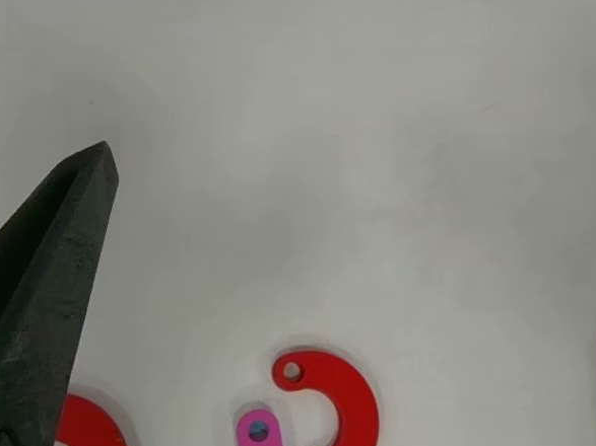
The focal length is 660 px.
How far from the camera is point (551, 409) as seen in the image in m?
0.337

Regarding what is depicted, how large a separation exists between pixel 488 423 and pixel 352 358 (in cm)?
7.7

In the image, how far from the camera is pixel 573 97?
0.380m

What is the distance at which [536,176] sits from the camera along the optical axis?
36.5 centimetres

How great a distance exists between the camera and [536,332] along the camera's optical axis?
0.345 metres

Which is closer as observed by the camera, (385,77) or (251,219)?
(251,219)

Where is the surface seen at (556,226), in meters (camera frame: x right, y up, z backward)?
(0.145, -0.002, -0.360)

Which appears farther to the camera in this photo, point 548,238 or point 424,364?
point 548,238

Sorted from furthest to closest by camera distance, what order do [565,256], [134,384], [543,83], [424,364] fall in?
1. [543,83]
2. [565,256]
3. [424,364]
4. [134,384]

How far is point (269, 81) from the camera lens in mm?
357

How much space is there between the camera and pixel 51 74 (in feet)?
1.126

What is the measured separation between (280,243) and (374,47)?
5.04 inches

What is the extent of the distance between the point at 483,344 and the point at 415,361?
0.125 feet

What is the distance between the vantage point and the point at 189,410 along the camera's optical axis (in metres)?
0.313

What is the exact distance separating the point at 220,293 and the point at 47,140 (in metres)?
0.118

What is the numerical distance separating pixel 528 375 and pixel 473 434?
43 millimetres

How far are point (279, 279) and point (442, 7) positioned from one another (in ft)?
0.626

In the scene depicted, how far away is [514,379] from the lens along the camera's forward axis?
337 millimetres

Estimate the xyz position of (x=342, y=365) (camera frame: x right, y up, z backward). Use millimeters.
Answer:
(22, -69, -323)

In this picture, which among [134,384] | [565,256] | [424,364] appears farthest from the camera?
[565,256]

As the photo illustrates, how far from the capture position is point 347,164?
35.2cm

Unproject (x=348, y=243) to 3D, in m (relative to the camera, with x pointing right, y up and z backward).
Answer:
(0.027, -0.010, -0.342)

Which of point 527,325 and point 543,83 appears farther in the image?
point 543,83
